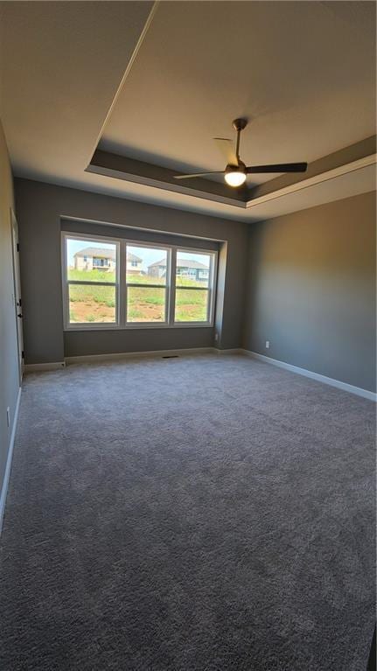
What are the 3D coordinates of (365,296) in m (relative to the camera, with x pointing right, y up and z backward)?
(2.46, 0.55, -4.01)

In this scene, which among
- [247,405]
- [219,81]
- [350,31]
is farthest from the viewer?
[247,405]

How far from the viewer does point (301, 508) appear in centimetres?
190

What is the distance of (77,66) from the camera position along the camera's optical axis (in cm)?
184

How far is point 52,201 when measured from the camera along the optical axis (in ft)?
13.9

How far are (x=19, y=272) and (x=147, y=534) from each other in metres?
3.84

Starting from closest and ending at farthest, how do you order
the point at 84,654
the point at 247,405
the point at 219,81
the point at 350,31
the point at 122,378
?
the point at 84,654 → the point at 350,31 → the point at 219,81 → the point at 247,405 → the point at 122,378

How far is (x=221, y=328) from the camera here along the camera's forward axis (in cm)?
607

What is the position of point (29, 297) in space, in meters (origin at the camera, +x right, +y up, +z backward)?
(-2.36, 0.56, -4.27)

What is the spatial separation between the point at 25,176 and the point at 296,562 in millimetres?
4999

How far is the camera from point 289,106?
2.64m

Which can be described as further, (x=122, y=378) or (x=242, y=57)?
(x=122, y=378)

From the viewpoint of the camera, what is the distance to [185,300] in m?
5.89

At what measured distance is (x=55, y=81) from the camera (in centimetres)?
199

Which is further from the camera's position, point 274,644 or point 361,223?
point 361,223

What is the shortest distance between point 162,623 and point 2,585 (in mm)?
761

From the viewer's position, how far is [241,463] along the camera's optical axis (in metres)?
2.36

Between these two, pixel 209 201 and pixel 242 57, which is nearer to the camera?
pixel 242 57

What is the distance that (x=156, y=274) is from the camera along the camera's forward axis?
549 centimetres

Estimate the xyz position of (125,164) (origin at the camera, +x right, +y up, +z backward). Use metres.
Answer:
(-0.86, 2.32, -3.91)

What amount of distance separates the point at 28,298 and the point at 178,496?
3652 millimetres

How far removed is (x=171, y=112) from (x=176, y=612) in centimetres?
373

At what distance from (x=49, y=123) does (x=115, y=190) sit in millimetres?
1785
